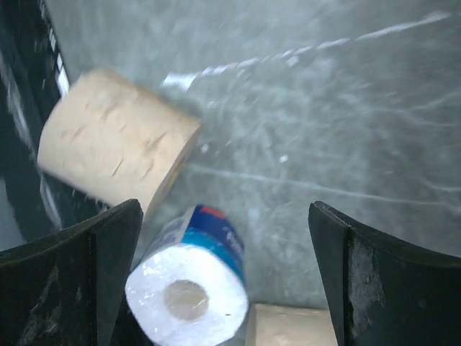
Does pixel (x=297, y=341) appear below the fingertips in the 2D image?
yes
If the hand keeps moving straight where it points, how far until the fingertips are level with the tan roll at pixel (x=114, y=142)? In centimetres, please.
9
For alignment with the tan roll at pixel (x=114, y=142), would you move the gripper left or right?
left
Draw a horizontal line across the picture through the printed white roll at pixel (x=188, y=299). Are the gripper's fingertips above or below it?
above
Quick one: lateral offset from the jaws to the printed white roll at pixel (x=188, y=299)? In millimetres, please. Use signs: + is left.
+40
